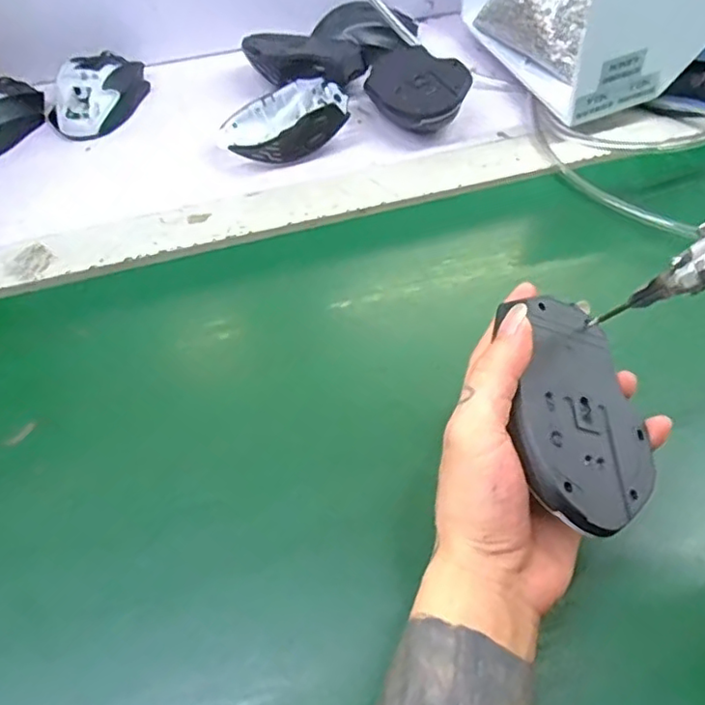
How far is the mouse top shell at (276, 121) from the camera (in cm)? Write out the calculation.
Endpoints: (229, 151), (346, 93)
True size ≈ 11.3 cm
Size in the image = √((346 - 229)² + (151 - 93)²) = 131 px
Focal length ≈ 600 px
Distance from the camera = focal length · true size / size in the image = 600 · 11.3 / 131 = 51.8 cm
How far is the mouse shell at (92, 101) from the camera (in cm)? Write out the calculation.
Endpoints: (54, 90), (150, 90)
True size ≈ 9.1 cm
Size in the image = 150 - 54 = 96 px
Distance from the camera = focal length · true size / size in the image = 600 · 9.1 / 96 = 56.9 cm
